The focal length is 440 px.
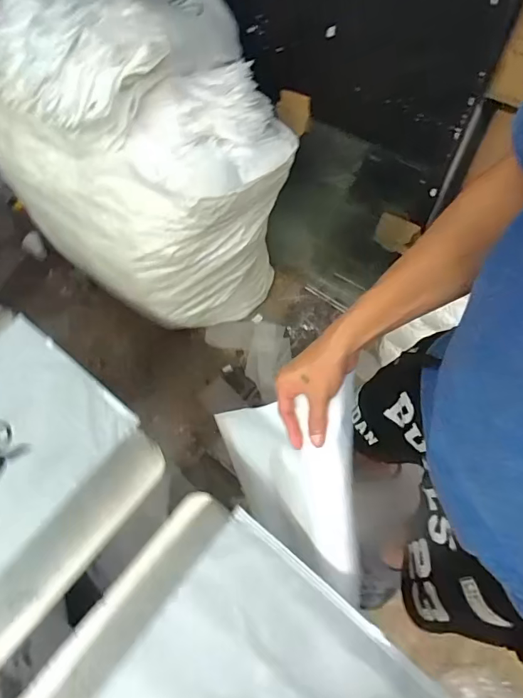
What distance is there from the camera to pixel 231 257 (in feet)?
4.212

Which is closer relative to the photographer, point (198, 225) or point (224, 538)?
point (224, 538)

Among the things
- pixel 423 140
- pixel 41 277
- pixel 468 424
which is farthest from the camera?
pixel 41 277

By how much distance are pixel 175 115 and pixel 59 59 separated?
0.291m

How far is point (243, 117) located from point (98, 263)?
0.554 m

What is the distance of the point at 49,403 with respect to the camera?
601 millimetres

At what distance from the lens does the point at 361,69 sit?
1.077 meters

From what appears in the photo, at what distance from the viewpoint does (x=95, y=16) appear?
2.844 ft

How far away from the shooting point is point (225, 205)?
110.2 centimetres

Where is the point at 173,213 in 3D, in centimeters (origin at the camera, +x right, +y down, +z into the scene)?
(-23.1, -35.3, 109.1)

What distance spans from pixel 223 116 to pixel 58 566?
1.052 m

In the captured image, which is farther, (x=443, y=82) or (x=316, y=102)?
(x=316, y=102)

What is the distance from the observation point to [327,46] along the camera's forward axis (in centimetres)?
107.4

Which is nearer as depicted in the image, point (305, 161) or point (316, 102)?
point (316, 102)

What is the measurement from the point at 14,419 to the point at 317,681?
47.2cm

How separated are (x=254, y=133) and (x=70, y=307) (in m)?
0.936

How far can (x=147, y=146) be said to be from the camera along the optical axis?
3.597 ft

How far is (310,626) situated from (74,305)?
1.413m

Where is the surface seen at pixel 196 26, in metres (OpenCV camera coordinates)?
(-0.167, -0.824, 1.038)

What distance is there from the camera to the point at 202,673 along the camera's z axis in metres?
0.481

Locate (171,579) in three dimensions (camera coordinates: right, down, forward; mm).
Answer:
(-103, 251, 507)

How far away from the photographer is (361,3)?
3.092 feet

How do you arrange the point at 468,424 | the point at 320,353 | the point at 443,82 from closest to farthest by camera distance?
1. the point at 468,424
2. the point at 320,353
3. the point at 443,82
